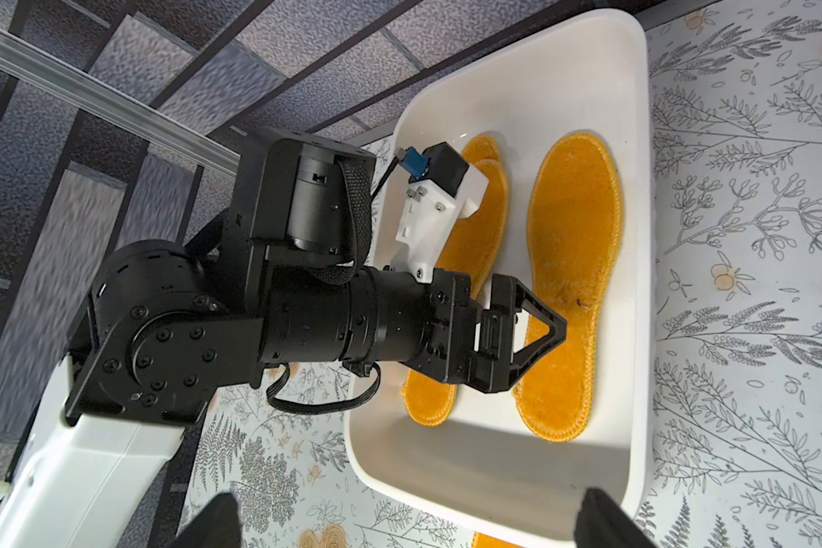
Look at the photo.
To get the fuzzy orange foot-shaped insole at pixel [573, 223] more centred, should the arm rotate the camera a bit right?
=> Yes.
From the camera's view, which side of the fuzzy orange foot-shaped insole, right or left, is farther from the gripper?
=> Right.
